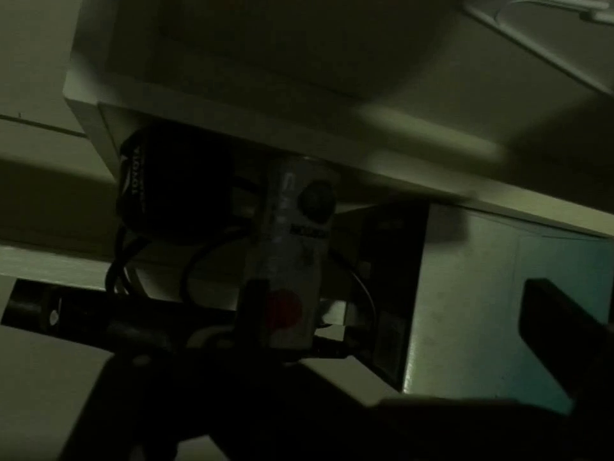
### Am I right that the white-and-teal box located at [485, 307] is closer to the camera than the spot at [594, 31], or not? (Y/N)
Y

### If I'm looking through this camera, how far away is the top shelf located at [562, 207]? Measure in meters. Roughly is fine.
That's 0.27 meters.

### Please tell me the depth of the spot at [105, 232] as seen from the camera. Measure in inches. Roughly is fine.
I'd estimate 21 inches.

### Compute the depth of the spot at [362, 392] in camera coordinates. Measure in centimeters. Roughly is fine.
Estimated at 66 centimeters.

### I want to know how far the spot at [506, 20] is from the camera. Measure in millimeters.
Roughly 396 millimeters.

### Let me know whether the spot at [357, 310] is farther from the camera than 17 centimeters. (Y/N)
Y

